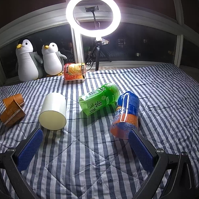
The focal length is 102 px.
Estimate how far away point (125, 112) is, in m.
0.214
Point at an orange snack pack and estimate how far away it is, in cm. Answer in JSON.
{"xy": [75, 72], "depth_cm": 44.4}
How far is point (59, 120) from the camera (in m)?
0.249
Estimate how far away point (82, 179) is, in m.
0.157
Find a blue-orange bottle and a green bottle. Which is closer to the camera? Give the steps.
Blue-orange bottle: pixel (126, 115), depth ≈ 20.7 cm
Green bottle: pixel (99, 100), depth ≈ 28.4 cm
Depths: 20.7 < 28.4
Answer: blue-orange bottle
